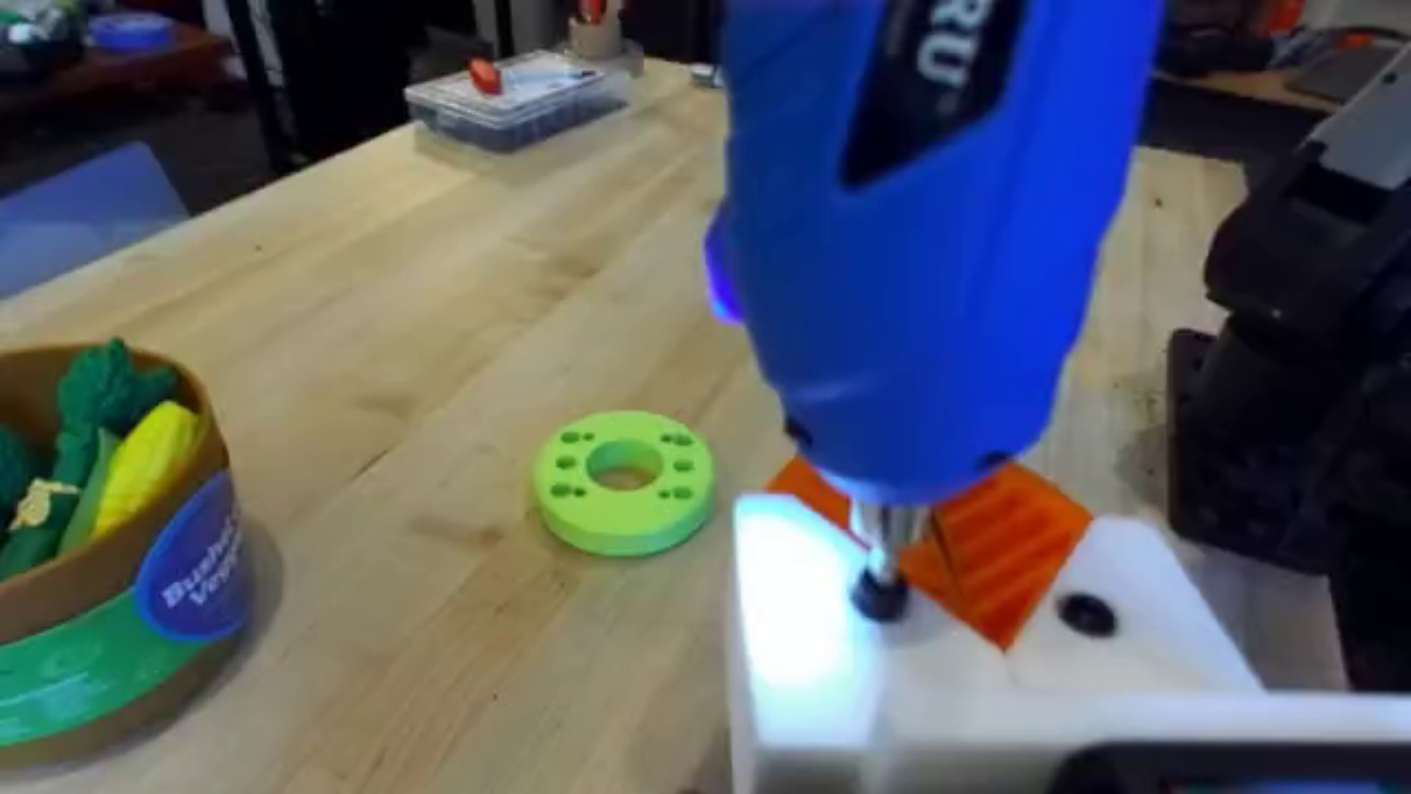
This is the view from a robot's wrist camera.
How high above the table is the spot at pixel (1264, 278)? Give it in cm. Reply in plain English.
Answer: Relative to the table, the height of the spot at pixel (1264, 278) is 11.9 centimeters.
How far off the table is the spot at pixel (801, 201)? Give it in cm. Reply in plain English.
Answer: Relative to the table, the height of the spot at pixel (801, 201) is 25.1 centimeters.
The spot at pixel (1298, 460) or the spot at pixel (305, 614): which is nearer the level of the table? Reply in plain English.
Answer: The one that's lower is the spot at pixel (305, 614).
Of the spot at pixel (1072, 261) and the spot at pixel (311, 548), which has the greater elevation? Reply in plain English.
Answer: The one that's higher is the spot at pixel (1072, 261).
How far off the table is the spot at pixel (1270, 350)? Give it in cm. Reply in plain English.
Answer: The spot at pixel (1270, 350) is 7.8 centimeters above the table.
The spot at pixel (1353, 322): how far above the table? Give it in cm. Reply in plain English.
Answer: The spot at pixel (1353, 322) is 10.9 centimeters above the table.
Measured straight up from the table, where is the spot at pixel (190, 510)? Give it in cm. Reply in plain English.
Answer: Relative to the table, the height of the spot at pixel (190, 510) is 8.3 centimeters.
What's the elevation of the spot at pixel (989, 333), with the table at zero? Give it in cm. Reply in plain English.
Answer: The spot at pixel (989, 333) is 23.8 centimeters above the table.
